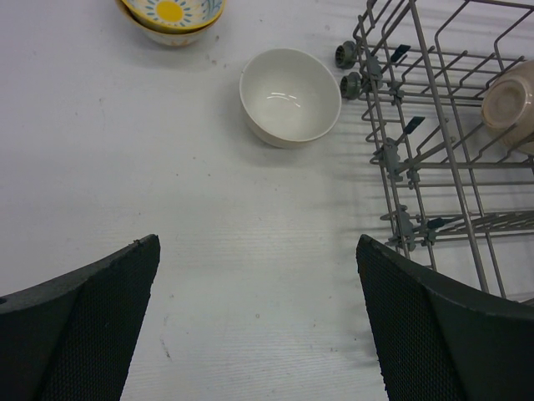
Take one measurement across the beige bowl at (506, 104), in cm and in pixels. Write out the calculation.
Real size ≈ 8.9 cm
Edge pixels: (507, 72), (507, 146)
Size in pixels = 146 - 72 = 74 px
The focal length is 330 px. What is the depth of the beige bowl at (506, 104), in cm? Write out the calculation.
Distance = focal length × real size / size in pixels = 330 × 8.9 / 74 = 39.7 cm
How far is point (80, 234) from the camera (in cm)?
32.4
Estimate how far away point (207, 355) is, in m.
0.323
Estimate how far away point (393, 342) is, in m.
0.106
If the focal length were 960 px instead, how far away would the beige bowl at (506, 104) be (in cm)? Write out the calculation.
Distance = focal length × real size / size in pixels = 960 × 8.9 / 74 = 115.5 cm
